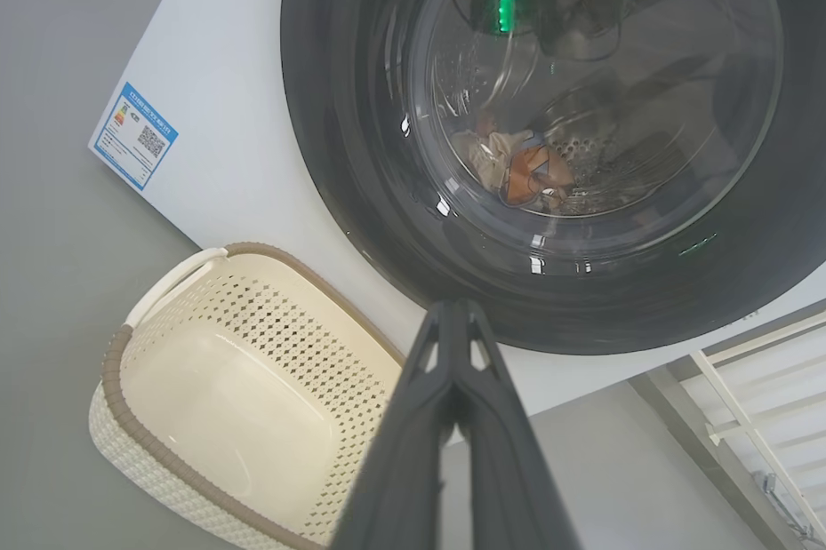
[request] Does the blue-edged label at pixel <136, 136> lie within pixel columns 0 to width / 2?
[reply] yes
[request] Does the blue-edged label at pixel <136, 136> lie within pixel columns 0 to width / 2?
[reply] yes
